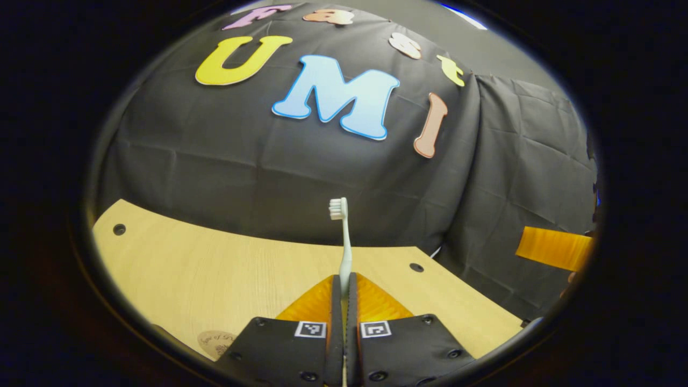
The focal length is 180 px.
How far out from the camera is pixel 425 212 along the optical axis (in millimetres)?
771

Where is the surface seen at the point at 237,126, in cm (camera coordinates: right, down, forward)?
(-33.6, -25.6, 42.4)

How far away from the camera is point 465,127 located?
712 millimetres

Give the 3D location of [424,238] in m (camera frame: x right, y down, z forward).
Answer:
(0.432, 0.252, 0.833)

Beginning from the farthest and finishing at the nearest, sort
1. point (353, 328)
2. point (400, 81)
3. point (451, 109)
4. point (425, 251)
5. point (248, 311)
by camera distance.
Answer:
point (425, 251)
point (451, 109)
point (400, 81)
point (248, 311)
point (353, 328)

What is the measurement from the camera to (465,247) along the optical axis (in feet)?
2.264

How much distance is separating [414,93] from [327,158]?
0.520 m

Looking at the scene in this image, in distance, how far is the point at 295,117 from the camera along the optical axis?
1.591ft

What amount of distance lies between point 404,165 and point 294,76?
57.0 centimetres

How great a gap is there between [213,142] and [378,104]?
604 mm

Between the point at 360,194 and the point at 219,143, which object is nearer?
the point at 219,143

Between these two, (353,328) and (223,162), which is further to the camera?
(223,162)

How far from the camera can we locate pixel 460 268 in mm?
670

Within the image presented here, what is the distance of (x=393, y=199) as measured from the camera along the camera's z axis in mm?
680

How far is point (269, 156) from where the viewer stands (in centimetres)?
49.1

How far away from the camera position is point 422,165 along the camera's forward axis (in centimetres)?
68.4

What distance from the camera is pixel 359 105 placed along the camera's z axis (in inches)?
21.21

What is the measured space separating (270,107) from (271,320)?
59.2 centimetres

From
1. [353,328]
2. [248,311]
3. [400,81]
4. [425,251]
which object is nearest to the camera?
[353,328]

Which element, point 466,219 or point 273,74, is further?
point 466,219

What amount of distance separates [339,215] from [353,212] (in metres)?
0.471

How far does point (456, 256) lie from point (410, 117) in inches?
31.77

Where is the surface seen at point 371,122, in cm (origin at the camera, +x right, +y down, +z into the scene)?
(10.1, -31.3, 57.2)
